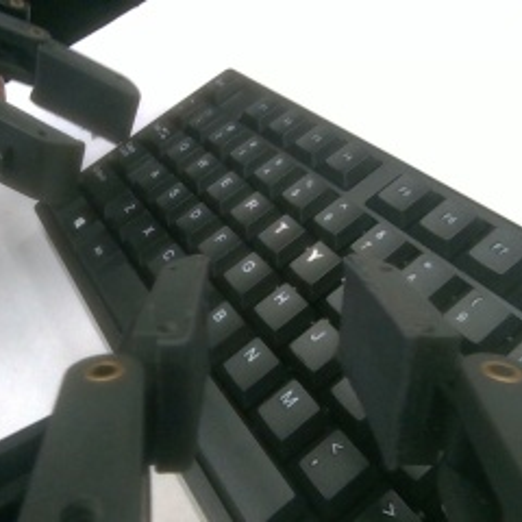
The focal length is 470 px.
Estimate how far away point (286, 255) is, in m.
0.168
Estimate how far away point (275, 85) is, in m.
0.266
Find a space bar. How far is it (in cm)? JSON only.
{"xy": [253, 488], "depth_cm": 12.5}
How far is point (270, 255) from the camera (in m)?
0.169
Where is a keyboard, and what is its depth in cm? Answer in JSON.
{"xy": [242, 183], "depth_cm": 19.4}
